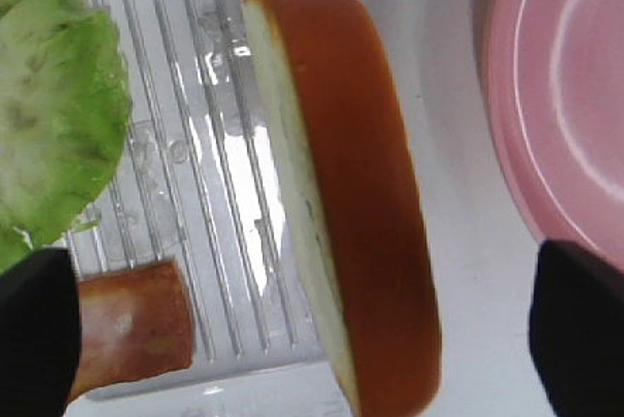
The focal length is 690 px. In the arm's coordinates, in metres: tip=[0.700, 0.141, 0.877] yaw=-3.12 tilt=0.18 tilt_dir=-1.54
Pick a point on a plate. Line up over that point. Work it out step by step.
Plate: at (620, 45)
Spot straight below the gripper: (295, 126)
Gap right in the image ≈ 0.116 m
Gap up in the image ≈ 0.034 m
Image right, in the arm's axes = (cos(yaw), sin(yaw)) = (cos(-3.12), sin(-3.12)) = (-1.000, -0.022)
Image up, in the arm's axes = (-sin(yaw), cos(yaw)) = (0.022, -1.000)
Move = gap right × image right + gap up × image up = 0.116 × (-1.000, -0.022) + 0.034 × (0.022, -1.000) = (-0.115, -0.037) m
New position = tip + move = (0.700, 0.141) + (-0.115, -0.037) = (0.585, 0.104) m
Length of the move = √((-0.115)² + (-0.037)²) = 0.121 m
Lined up before moving (within 0.02 m)? 0.121 ≥ 0.02, so no
